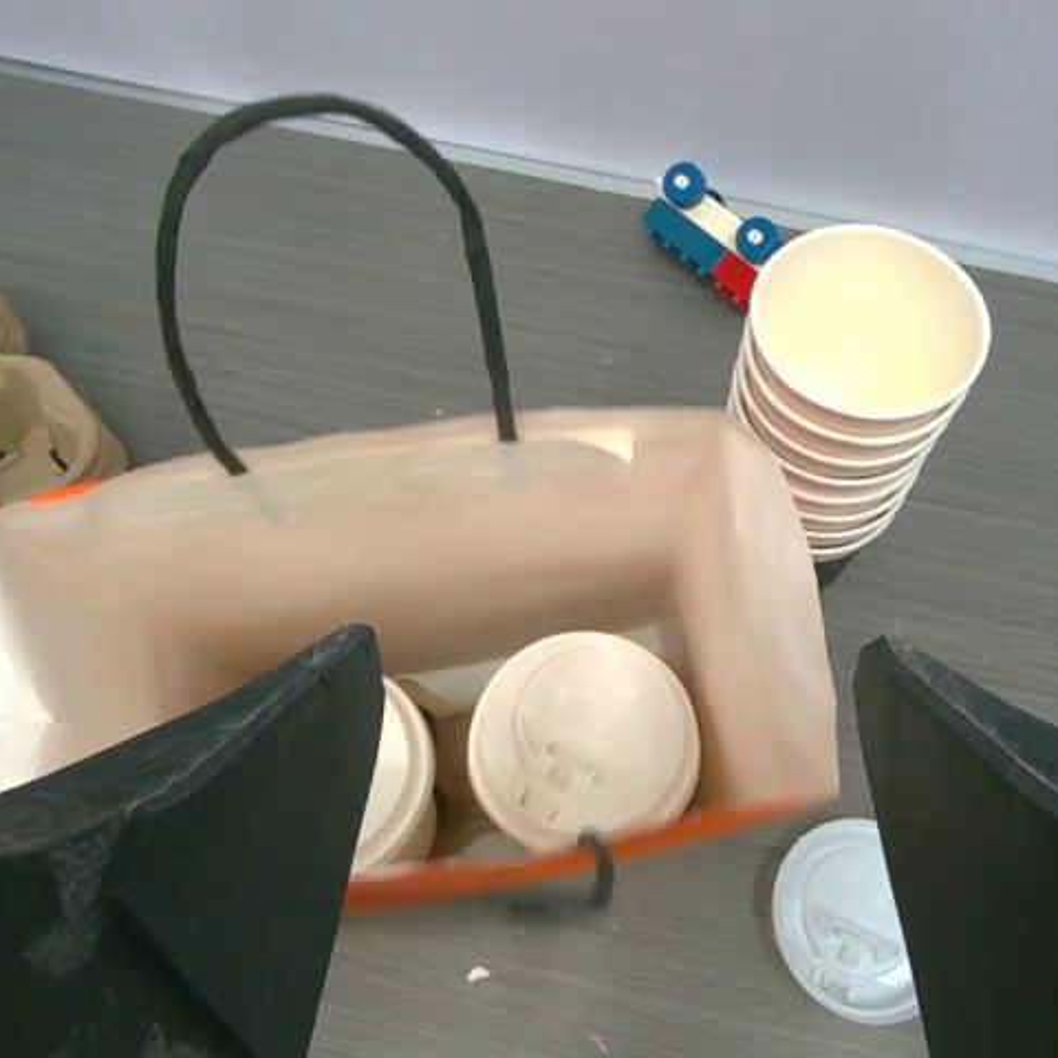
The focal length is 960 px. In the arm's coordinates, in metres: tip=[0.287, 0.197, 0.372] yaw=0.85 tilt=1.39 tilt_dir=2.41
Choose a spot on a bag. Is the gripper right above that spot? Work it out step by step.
Bag: pixel (137, 594)
Where the gripper would land: (615, 939)
Error right in the picture ≈ -0.154 m
Error up in the picture ≈ 0.079 m
Picture right, in the arm's axes = (cos(yaw), sin(yaw)) = (cos(0.85), sin(0.85)) = (0.660, 0.751)
Picture up, in the arm's axes = (-sin(yaw), cos(yaw)) = (-0.751, 0.660)
Move = error right × picture right + error up × picture up = -0.154 × (0.660, 0.751) + 0.079 × (-0.751, 0.660) = (-0.161, -0.064) m
New position = tip + move = (0.287, 0.197) + (-0.161, -0.064) = (0.126, 0.133) m
Length of the move = √((-0.161)² + (-0.064)²) = 0.173 m
Lined up (within 0.02 m)? 0.173 ≥ 0.02, so no
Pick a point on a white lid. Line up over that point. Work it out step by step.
White lid: pixel (832, 898)
Where the gripper would land: (615, 939)
Error right in the picture ≈ 0.106 m
Error up in the picture ≈ 0.017 m
Picture right, in the arm's axes = (cos(yaw), sin(yaw)) = (cos(0.85), sin(0.85)) = (0.660, 0.751)
Picture up, in the arm's axes = (-sin(yaw), cos(yaw)) = (-0.751, 0.660)
Move = error right × picture right + error up × picture up = 0.106 × (0.660, 0.751) + 0.017 × (-0.751, 0.660) = (0.057, 0.091) m
New position = tip + move = (0.287, 0.197) + (0.057, 0.091) = (0.344, 0.288) m
Length of the move = √(0.057² + 0.091²) = 0.107 m
Lined up to begin with (within 0.02 m)? 0.107 ≥ 0.02, so no
